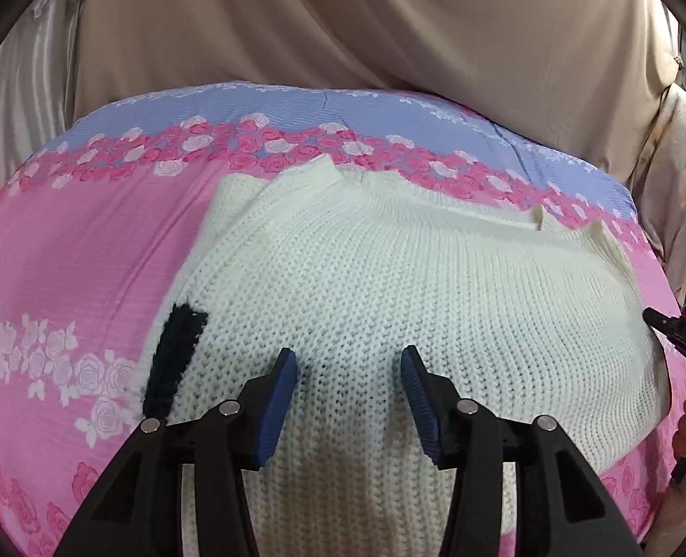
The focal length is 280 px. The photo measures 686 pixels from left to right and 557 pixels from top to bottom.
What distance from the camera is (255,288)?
5.17 inches

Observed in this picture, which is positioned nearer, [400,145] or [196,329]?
[196,329]

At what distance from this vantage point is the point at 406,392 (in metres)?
0.103

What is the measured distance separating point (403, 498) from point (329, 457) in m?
0.036

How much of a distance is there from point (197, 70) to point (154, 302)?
0.555 metres

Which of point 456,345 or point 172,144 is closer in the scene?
point 456,345

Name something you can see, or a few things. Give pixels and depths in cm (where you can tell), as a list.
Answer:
- pink floral bedsheet (73,268)
- white knitted sweater (416,314): 13.7 cm
- bed (96,268)

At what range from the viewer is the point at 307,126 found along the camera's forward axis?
0.326 meters

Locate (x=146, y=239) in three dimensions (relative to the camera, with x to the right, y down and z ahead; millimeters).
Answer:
(-151, -31, 176)

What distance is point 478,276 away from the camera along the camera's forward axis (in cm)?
15.8

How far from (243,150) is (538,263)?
0.296 meters

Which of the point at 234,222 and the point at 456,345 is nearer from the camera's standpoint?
the point at 456,345

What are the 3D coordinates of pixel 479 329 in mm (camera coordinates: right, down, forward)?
(73, 27, 134)

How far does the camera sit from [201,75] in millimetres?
419

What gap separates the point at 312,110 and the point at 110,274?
1.093ft

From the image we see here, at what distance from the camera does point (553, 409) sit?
0.099 metres

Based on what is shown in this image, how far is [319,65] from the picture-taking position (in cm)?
45.2

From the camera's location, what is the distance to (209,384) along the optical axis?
0.333ft
